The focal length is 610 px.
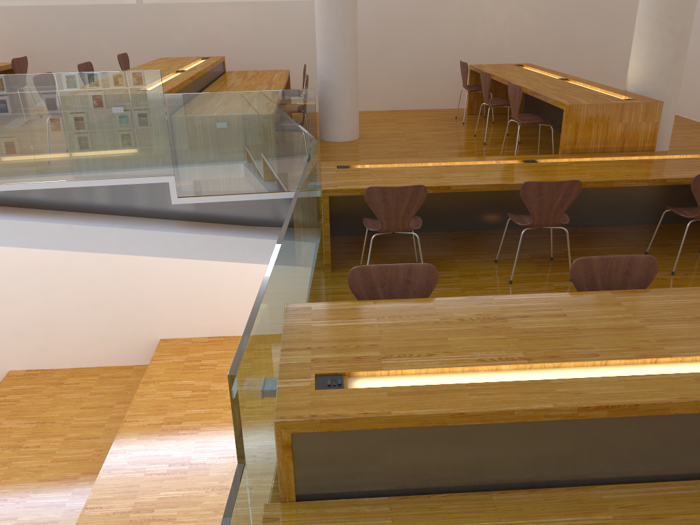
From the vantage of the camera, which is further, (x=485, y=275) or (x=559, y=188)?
(x=485, y=275)

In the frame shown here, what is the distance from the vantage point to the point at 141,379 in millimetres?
9155

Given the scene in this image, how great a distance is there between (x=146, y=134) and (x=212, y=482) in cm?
392

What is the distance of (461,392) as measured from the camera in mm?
1903

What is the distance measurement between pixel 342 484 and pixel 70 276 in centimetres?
809

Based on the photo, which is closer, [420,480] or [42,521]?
[420,480]

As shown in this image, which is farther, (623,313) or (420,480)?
(623,313)

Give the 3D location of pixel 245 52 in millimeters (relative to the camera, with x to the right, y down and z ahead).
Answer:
(-1341, -2695, 7798)

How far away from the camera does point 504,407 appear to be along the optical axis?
1828 mm

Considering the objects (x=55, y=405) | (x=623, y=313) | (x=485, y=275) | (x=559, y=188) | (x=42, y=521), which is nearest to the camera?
(x=623, y=313)

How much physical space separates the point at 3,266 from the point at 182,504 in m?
4.80

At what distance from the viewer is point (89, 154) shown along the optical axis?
444 centimetres

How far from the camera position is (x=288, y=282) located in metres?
2.88

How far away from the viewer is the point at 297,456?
1.86 metres

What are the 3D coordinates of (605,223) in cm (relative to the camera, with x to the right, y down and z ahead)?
(209, -32, 497)

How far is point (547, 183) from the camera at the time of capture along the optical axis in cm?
374

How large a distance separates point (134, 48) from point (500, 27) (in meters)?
4.70

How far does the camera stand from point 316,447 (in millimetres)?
1849

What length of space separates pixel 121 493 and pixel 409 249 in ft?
13.9

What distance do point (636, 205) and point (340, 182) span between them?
2.53 m

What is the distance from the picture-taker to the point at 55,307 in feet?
29.7

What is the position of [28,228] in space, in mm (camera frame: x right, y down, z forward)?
(-2417, -254, 4556)

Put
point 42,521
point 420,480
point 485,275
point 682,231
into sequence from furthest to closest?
point 42,521
point 682,231
point 485,275
point 420,480
